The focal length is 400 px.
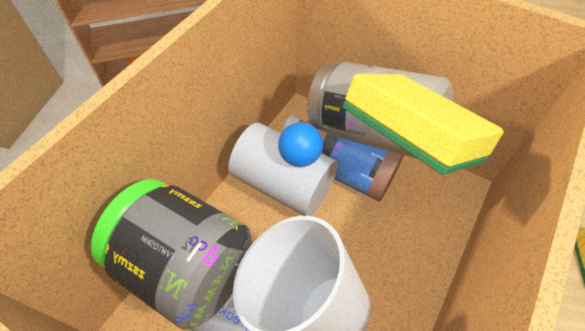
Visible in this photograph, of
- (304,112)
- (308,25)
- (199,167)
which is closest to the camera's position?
(199,167)

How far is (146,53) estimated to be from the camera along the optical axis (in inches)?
11.66

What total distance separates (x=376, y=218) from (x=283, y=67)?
0.214 m

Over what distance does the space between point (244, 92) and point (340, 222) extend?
0.593 ft

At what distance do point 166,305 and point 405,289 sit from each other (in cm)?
25.2

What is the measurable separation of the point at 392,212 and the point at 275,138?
0.165 meters

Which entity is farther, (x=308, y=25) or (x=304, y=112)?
(x=304, y=112)

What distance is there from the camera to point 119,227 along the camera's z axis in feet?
0.933

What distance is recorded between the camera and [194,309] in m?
0.277

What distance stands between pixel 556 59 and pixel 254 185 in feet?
0.979

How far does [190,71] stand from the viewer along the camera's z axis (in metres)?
0.337

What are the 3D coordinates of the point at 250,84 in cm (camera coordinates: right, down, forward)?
(-4.6, -8.9, 43.9)

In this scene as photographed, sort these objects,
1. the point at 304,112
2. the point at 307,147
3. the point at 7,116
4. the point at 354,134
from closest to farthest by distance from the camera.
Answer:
1. the point at 307,147
2. the point at 354,134
3. the point at 304,112
4. the point at 7,116

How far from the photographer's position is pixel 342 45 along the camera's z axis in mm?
459

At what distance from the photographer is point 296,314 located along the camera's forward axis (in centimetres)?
32.9

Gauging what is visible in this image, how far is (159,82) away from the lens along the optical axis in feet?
1.017

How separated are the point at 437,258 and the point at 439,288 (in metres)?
0.033

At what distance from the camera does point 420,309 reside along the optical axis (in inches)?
15.99

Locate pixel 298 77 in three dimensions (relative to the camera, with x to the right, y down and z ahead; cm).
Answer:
(0.8, -11.9, 54.2)

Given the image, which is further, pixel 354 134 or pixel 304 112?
pixel 304 112

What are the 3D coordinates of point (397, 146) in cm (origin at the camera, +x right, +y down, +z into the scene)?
(9.7, -1.8, 37.2)

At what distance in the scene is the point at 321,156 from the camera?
0.409 metres

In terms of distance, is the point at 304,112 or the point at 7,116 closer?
the point at 304,112
